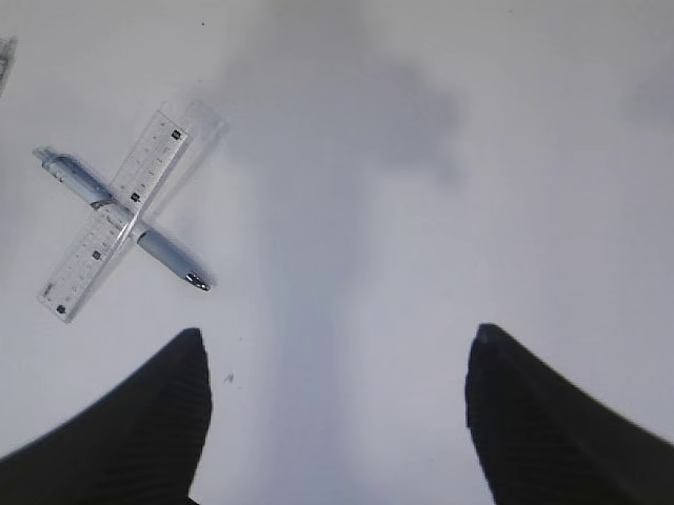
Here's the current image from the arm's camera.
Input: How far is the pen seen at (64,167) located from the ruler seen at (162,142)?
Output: 7.6 centimeters
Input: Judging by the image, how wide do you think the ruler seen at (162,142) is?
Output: 2.7 centimeters
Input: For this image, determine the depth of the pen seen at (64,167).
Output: 34.4 centimeters
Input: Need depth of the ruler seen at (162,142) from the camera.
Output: 32.3 centimeters
